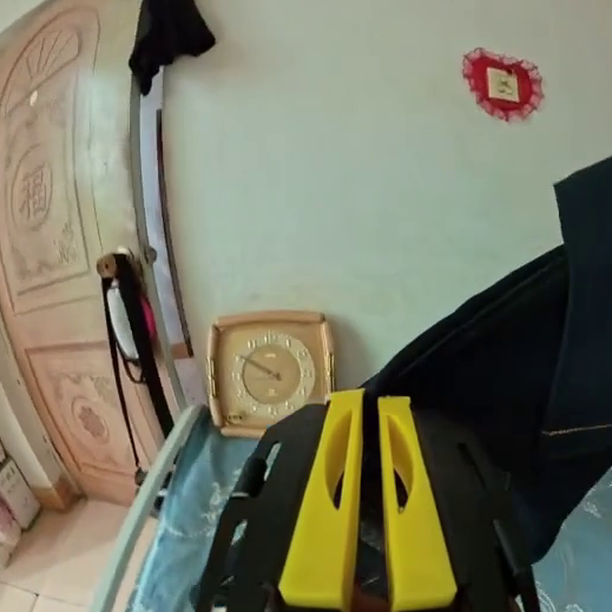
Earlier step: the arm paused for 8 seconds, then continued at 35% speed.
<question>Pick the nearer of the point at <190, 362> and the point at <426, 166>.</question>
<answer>The point at <426, 166></answer>
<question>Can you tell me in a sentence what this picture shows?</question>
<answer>A gripper with yellow fingers is by some dark fabric over a blue patterned sheet, with a clock against a pale wall and a carved wooden door to the left.</answer>
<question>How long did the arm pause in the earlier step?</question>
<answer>8 seconds</answer>
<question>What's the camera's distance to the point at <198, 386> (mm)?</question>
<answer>1334 millimetres</answer>
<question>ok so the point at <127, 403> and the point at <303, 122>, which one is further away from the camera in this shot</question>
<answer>The point at <127, 403></answer>
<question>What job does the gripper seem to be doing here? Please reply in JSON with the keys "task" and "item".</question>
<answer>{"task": "apparently handling or folding a piece of fabric", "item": "dark cloth, possibly a garment"}</answer>
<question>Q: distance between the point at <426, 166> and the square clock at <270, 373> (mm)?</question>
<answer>914 millimetres</answer>
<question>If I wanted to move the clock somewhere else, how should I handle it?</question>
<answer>Hold it firmly by its outer frame and avoid pressing on the face.</answer>
